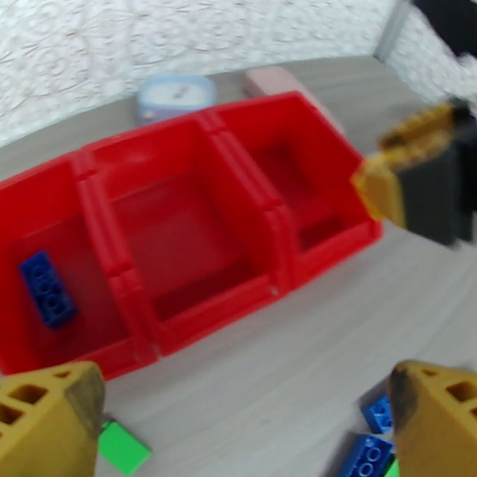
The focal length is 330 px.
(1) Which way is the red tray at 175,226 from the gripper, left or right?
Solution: Left
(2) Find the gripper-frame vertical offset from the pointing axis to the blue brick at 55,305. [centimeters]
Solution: 8.5 cm down
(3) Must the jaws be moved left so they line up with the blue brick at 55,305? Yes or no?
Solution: Yes
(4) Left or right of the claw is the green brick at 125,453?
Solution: Left
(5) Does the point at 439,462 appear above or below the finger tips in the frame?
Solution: Below
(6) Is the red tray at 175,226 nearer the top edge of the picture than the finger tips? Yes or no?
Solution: Yes
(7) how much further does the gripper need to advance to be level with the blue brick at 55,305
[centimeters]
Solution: Roughly 12.7 cm
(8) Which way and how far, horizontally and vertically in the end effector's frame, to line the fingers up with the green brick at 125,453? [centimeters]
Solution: 9.0 cm left, 15.6 cm down
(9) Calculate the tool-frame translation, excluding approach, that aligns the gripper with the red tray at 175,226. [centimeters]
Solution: 6.4 cm left, 5.8 cm down
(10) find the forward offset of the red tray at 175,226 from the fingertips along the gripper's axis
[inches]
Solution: Roughly 8.8 in
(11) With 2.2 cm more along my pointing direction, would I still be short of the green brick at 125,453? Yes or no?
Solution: Yes
